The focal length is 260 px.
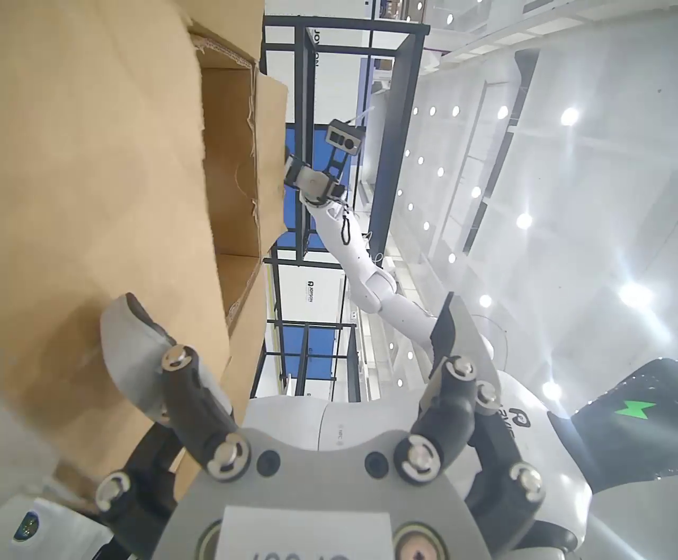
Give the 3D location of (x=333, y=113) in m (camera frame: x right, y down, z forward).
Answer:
(0.098, -1.759, 2.553)

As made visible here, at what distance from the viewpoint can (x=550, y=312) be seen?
13.136 ft

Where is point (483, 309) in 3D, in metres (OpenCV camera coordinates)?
(3.126, 0.482, 4.873)

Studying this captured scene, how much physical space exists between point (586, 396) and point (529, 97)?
4714mm

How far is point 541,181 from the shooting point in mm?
3749

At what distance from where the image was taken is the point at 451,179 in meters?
4.951

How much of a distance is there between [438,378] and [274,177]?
36.9 centimetres

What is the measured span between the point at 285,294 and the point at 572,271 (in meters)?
4.365

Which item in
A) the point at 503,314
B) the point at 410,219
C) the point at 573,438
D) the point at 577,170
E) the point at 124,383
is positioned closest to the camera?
the point at 124,383

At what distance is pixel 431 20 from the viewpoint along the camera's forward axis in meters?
3.767

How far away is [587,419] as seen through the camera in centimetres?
41.7

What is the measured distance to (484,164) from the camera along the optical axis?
14.444 ft

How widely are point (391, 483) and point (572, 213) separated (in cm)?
513.3

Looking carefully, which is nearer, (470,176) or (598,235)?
(598,235)

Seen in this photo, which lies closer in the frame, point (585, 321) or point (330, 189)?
point (330, 189)

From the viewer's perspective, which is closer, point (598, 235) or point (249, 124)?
point (249, 124)

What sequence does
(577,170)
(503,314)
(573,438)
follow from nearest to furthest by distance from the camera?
(573,438) → (577,170) → (503,314)

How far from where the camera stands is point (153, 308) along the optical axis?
0.116 m

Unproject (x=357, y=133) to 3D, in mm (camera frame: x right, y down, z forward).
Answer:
(59, -264, 436)

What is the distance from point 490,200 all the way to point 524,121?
1.292 meters

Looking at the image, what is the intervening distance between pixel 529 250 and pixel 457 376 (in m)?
5.340

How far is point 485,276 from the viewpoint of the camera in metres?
4.871

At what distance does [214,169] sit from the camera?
30.5 centimetres
